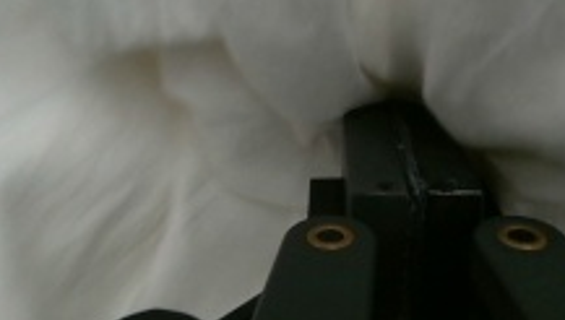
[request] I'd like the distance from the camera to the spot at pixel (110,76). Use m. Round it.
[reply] About 0.15 metres.
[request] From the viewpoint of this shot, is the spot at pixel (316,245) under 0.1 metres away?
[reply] Yes.
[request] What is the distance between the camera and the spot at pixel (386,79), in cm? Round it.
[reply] About 11 centimetres.
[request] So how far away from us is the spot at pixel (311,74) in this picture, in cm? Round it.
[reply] About 12 centimetres.
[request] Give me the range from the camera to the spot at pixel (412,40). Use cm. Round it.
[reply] About 10 centimetres.
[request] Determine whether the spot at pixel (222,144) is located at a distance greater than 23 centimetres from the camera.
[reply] No.
